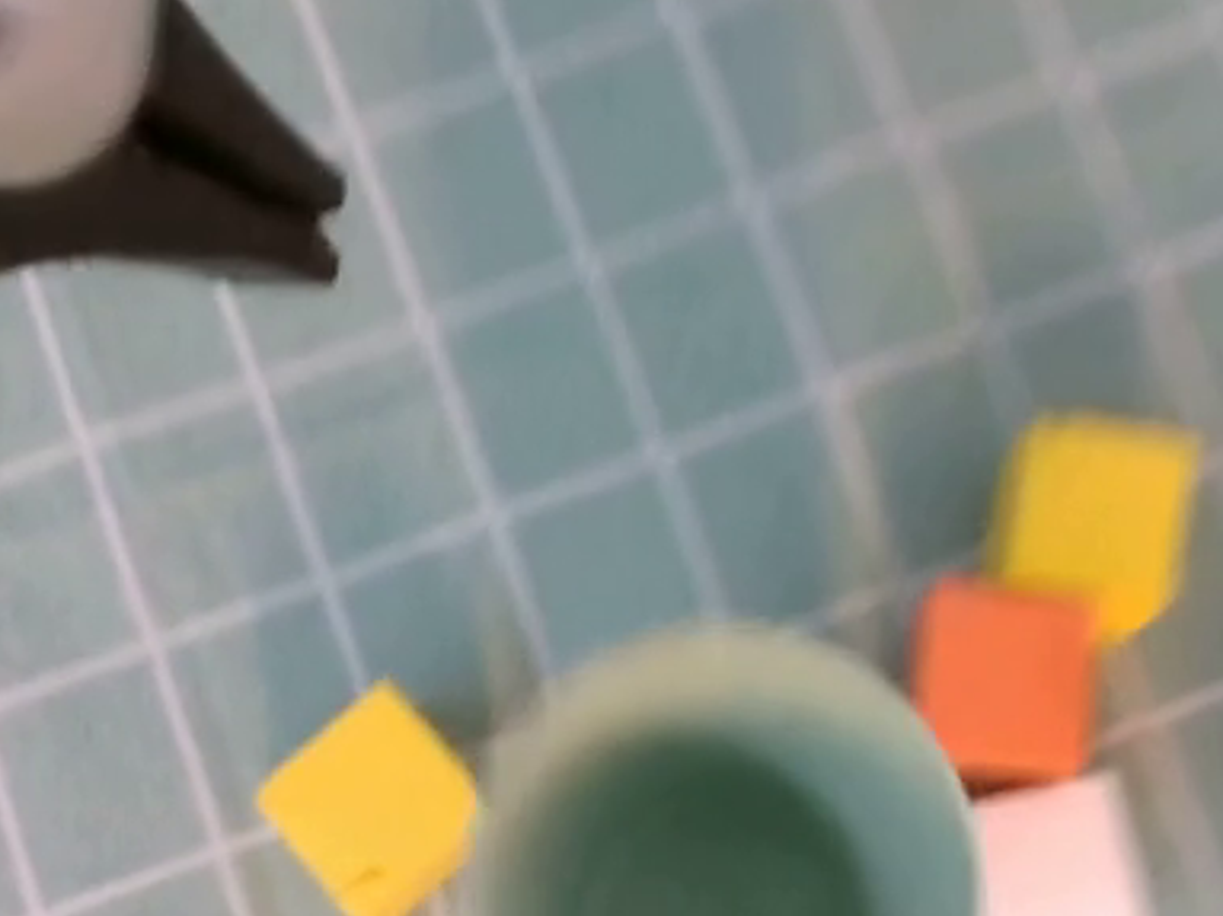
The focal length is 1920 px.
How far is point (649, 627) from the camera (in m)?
0.43
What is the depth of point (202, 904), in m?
0.41
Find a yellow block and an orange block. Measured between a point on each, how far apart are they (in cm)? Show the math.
Yellow block: pixel (1096, 518), depth ~ 40.4 cm
Orange block: pixel (1007, 681), depth ~ 39.2 cm
Gap in the image plane ~ 3.9 cm
Depth gap = 40.4 - 39.2 = 1.2 cm
Straight-line distance = sqrt(gap in the image plane**2 + depth gap**2) = sqrt(3.9**2 + 1.2**2) = 4.1 cm
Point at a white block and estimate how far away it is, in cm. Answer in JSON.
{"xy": [1058, 869], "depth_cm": 39.5}
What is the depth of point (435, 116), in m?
0.45
